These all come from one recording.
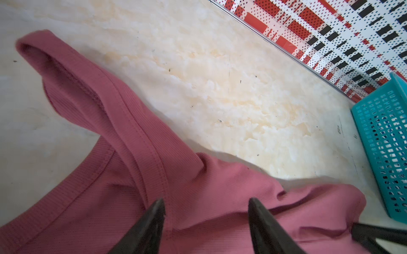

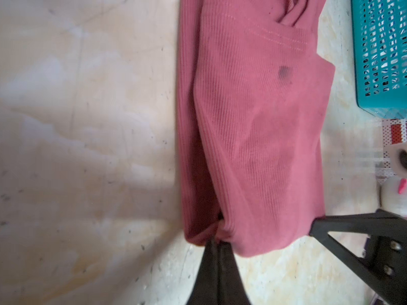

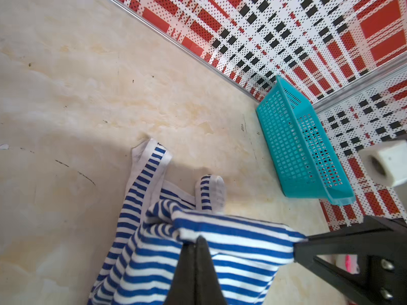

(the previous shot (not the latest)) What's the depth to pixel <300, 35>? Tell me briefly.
Looks like 15.4 centimeters.

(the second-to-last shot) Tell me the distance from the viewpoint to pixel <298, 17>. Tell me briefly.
16.6 centimeters.

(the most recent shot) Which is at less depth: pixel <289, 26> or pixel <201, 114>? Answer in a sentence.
Pixel <201, 114> is nearer the lens.

